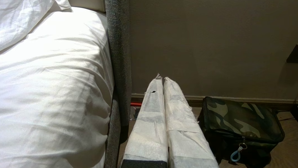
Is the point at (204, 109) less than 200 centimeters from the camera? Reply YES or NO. YES
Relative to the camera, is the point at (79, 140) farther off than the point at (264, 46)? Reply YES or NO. NO
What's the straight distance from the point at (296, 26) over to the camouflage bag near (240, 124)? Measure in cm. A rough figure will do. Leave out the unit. 46
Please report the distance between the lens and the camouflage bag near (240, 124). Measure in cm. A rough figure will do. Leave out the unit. 76
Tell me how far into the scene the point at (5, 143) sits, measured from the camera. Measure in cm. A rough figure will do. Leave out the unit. 20
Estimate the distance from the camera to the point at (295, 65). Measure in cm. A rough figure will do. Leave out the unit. 89
